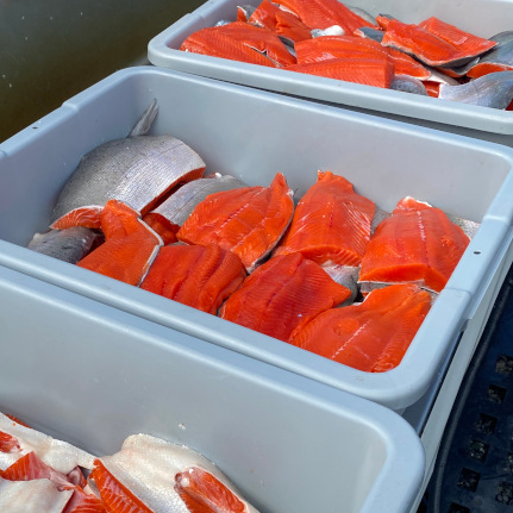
What is the distance between the camera and the salmon fillet with skin at (368,329)? Give it in centimetres. Leave out the unit.
=> 80.5
